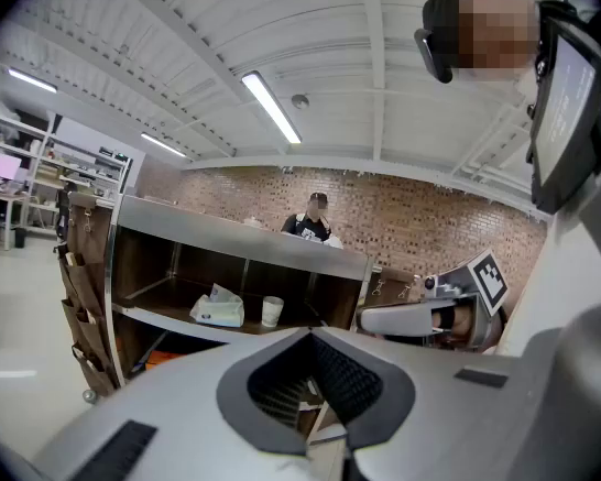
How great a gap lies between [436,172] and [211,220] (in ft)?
9.709

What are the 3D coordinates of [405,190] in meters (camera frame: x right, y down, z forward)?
(1.541, -0.740, 2.164)

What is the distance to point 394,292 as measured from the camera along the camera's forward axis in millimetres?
525

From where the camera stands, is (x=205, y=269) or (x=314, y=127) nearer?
(x=205, y=269)

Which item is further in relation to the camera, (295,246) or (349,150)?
(349,150)

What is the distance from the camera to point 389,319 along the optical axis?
5.95 inches

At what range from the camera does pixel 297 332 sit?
3.78 inches

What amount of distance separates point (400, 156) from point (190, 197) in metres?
4.340

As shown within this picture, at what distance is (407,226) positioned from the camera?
2.110 meters

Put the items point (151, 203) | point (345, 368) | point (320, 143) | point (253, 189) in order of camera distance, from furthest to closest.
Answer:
point (253, 189) > point (320, 143) > point (151, 203) > point (345, 368)

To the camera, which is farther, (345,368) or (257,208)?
(257,208)

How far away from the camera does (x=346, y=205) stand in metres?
2.437

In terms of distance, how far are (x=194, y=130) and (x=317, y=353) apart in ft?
11.918

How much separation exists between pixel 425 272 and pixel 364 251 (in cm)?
91.6

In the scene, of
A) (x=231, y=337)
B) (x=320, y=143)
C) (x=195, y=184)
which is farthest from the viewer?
(x=195, y=184)

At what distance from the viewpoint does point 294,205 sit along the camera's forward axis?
8.875 ft

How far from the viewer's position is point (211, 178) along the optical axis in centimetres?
336.3

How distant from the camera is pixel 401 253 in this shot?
6.902ft

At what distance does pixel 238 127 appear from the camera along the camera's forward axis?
2.475m

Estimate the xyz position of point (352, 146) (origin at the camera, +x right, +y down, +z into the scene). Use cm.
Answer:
(82.3, -149.0, 238.5)

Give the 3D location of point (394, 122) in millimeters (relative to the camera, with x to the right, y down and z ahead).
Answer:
(1138, -1447, 1629)

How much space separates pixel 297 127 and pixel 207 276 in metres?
2.466

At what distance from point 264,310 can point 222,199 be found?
3215 millimetres
